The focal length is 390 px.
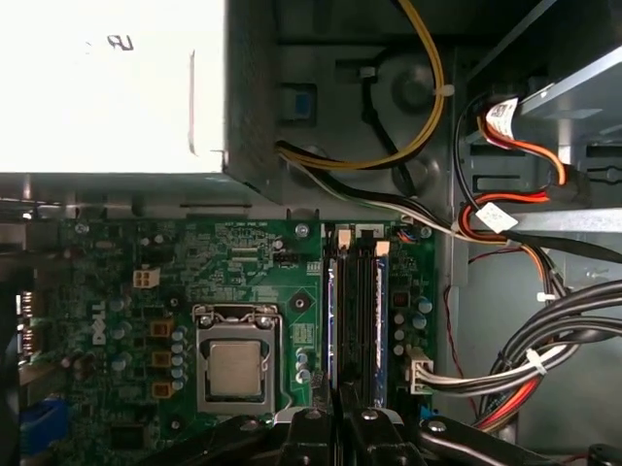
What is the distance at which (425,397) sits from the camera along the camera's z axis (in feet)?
0.714

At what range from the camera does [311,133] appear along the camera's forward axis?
9.31 inches

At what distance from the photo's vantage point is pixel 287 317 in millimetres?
230

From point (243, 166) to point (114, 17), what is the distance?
0.147ft

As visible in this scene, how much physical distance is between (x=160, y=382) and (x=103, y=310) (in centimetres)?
5.6

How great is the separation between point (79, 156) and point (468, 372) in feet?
0.795

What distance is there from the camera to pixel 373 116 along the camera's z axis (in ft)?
0.771

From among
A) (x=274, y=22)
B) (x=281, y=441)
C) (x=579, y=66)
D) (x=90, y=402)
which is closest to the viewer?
(x=281, y=441)

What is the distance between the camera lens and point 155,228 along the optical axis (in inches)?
9.01

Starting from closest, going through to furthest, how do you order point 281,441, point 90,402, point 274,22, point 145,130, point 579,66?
point 145,130, point 281,441, point 579,66, point 274,22, point 90,402

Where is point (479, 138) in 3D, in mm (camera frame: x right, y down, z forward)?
(95, -56, 213)

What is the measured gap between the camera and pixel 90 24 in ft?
0.280

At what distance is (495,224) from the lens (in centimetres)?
16.3

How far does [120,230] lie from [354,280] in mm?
142

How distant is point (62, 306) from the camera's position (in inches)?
9.08

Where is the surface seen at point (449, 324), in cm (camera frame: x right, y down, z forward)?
(8.5, 5.3, 23.5)

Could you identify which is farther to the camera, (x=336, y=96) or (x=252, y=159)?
(x=336, y=96)

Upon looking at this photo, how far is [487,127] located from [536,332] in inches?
3.88

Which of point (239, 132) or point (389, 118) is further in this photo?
point (389, 118)

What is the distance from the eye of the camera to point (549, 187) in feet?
0.510

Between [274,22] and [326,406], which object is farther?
[274,22]

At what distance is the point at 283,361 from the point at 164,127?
6.85 inches

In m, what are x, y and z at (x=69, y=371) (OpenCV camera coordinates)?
(-0.145, 0.080, 0.230)
